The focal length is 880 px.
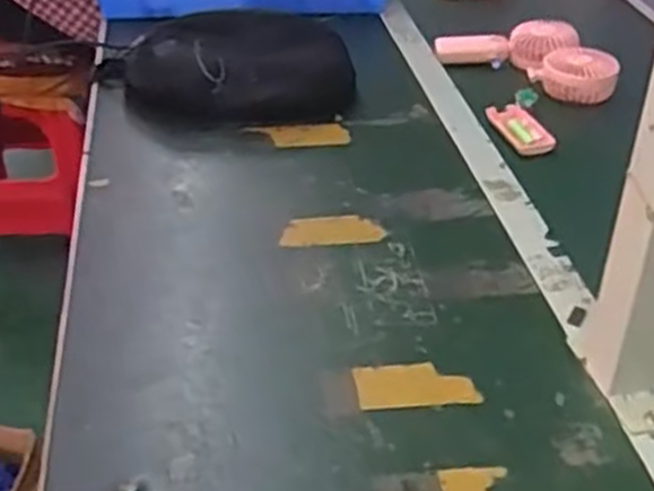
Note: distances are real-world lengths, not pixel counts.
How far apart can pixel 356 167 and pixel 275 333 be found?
0.900ft

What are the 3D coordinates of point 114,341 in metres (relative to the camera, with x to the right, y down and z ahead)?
(-0.161, 0.072, 0.669)

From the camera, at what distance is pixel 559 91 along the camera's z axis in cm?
109.0

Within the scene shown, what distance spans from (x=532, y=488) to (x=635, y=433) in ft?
0.313

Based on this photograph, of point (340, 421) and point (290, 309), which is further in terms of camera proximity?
point (290, 309)

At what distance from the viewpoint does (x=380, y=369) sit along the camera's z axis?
0.678 metres

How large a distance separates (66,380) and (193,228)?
0.220 m

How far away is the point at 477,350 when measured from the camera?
692mm

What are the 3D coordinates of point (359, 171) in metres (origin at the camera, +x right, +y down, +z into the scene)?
(0.034, -0.078, 0.913)

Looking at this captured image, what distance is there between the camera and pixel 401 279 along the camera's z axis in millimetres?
761

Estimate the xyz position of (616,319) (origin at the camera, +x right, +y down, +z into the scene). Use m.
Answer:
(0.206, 0.052, 0.648)

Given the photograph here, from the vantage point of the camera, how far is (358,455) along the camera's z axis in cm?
61.0

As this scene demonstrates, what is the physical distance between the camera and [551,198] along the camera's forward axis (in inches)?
44.93

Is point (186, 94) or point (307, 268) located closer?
point (307, 268)

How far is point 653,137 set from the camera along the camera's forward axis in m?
0.565

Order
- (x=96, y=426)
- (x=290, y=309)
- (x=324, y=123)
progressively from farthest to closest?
(x=324, y=123), (x=290, y=309), (x=96, y=426)

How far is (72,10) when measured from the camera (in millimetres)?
1559

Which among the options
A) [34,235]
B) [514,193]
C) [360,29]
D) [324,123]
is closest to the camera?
[514,193]

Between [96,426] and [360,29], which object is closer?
[96,426]

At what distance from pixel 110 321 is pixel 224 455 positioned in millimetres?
154

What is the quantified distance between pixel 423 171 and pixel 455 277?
0.582ft

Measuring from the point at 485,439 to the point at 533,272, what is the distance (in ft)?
0.671

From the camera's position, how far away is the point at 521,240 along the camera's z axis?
0.816 meters
